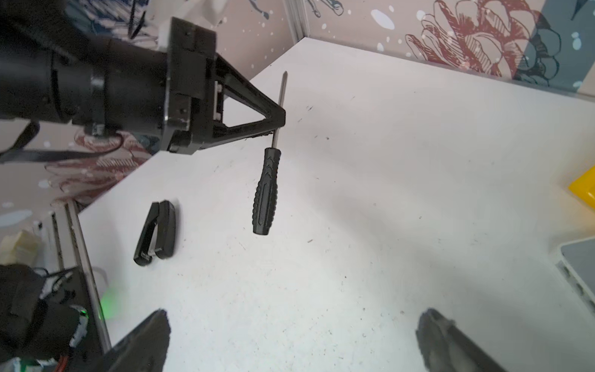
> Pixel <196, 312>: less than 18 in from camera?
Yes
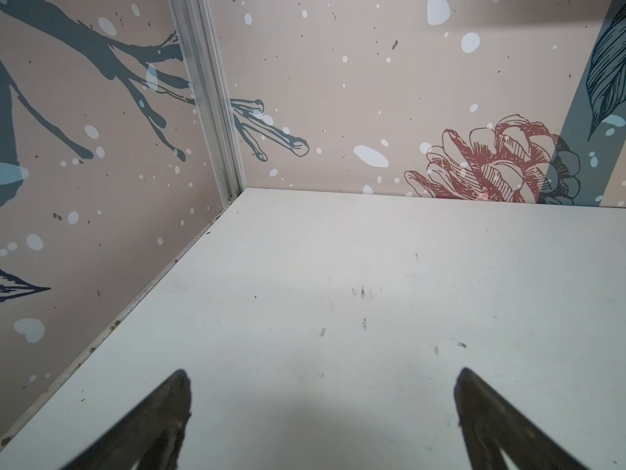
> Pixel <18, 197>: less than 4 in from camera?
No
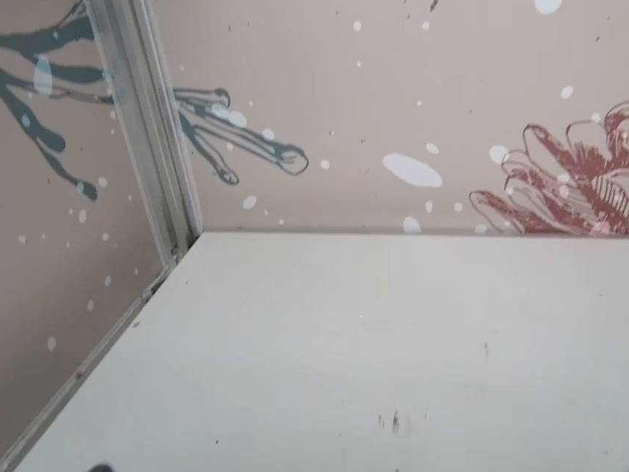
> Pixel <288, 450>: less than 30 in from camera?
Yes
